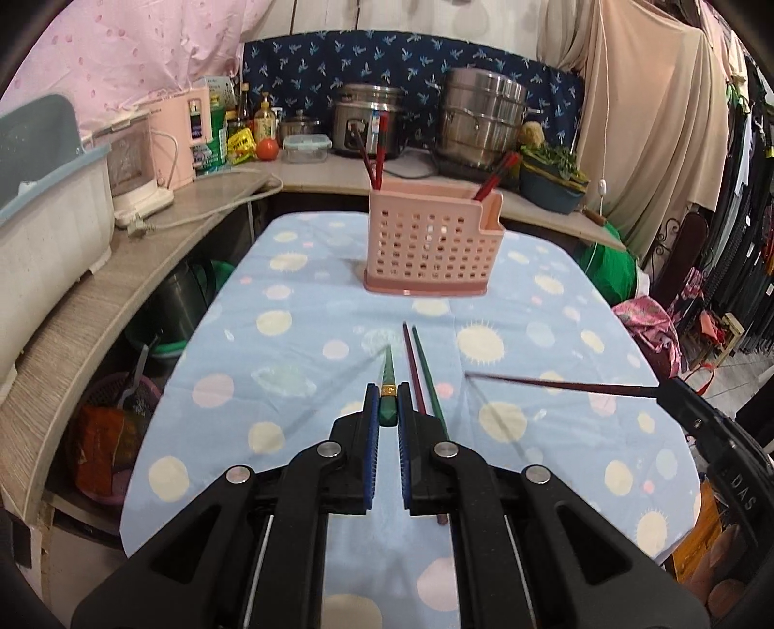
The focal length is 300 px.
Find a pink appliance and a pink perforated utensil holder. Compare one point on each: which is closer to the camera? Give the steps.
Pink appliance: at (182, 136), depth ≈ 48.2 cm
Pink perforated utensil holder: at (428, 245), depth ≈ 37.2 cm
Comparison: 37.2 < 48.2
Answer: pink perforated utensil holder
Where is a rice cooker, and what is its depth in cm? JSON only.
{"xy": [368, 119], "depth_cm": 78.6}
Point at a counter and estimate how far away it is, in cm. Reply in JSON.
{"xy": [170, 228], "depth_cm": 38.7}
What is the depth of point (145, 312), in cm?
47.8
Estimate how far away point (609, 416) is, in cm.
27.7
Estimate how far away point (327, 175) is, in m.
0.721
